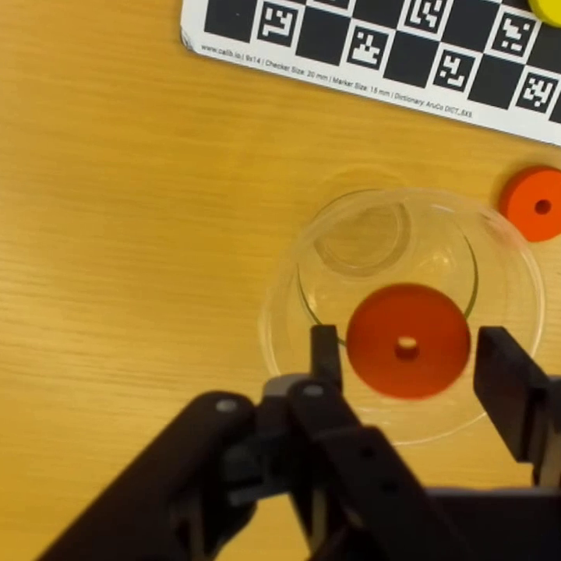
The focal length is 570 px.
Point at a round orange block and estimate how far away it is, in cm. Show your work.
Location: (389, 377)
Endpoints: (408, 283), (408, 399)
Span in the image = 399 - 283 = 116 px
Physical span ≈ 3.6 cm
Distance from the camera = focal length · physical span / span in the image = 570 · 3.6 / 116 = 17.7 cm
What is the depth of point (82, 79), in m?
0.256
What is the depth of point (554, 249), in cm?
29.7
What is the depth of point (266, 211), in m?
0.283
